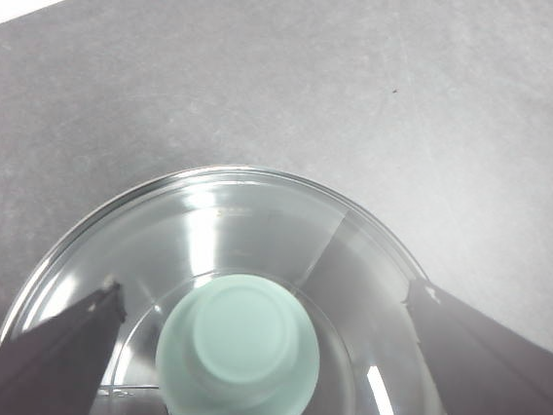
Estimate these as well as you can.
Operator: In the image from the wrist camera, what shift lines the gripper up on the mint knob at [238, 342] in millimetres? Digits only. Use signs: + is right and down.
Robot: (-9, +8)
